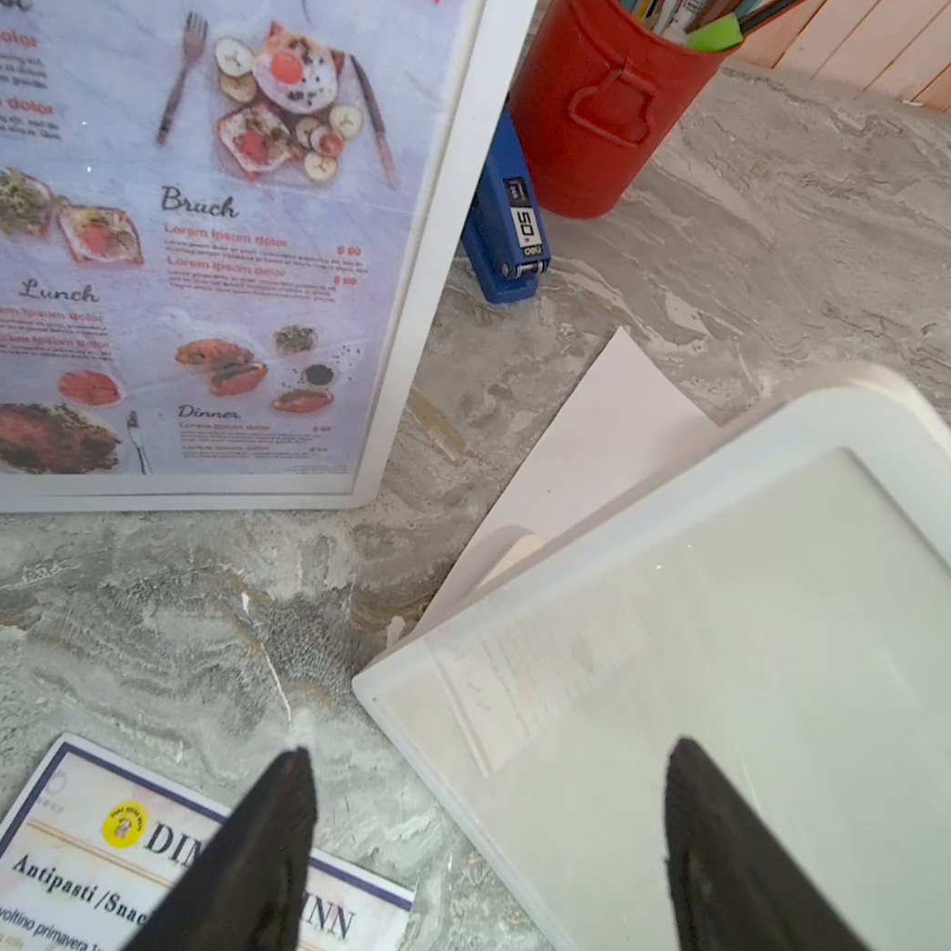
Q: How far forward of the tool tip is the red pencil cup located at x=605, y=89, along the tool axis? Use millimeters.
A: approximately 268 millimeters
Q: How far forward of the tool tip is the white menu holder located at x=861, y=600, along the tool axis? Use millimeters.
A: approximately 24 millimeters
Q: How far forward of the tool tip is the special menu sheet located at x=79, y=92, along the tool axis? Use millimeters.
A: approximately 76 millimeters
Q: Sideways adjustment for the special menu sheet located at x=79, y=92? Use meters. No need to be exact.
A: 0.08 meters left
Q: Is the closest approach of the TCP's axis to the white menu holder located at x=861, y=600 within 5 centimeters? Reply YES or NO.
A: NO
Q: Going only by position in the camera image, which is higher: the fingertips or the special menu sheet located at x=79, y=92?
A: the special menu sheet located at x=79, y=92
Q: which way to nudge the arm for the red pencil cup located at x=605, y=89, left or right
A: right
